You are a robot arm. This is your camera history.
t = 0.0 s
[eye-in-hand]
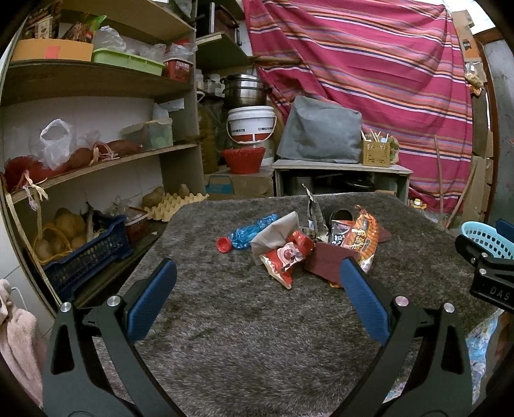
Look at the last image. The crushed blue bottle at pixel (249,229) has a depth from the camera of 0.395 m.
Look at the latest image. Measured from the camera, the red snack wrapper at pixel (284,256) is 0.292 m away.
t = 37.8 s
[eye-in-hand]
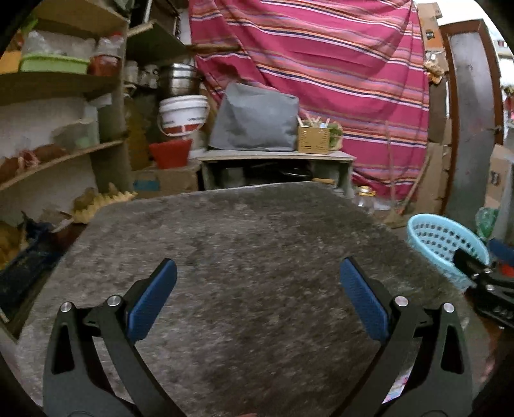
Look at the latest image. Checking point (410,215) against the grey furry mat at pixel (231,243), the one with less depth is the grey furry mat at pixel (231,243).
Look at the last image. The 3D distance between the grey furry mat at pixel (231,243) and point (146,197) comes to 0.700 m.
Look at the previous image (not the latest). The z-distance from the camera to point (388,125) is 1.066 m.
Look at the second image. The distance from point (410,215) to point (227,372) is 1.882 m.
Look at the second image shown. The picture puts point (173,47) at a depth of 0.859 m.
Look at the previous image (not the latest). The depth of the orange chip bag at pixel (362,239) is 0.295 m.
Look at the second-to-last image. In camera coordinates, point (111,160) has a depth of 0.445 m.
